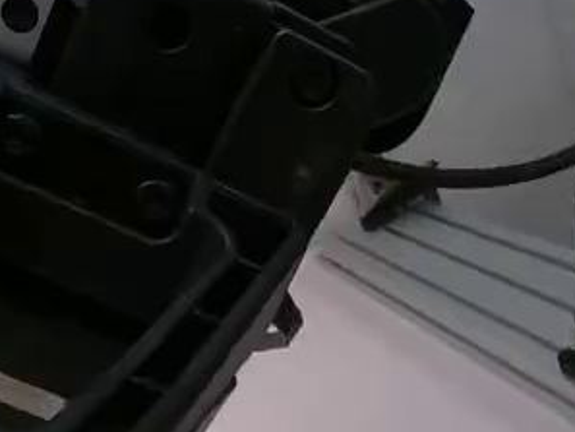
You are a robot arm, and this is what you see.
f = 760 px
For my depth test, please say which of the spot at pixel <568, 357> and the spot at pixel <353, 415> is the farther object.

The spot at pixel <353, 415>.

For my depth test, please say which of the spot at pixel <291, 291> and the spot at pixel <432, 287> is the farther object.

The spot at pixel <291, 291>.

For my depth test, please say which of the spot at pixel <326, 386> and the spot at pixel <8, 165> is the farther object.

The spot at pixel <326, 386>.

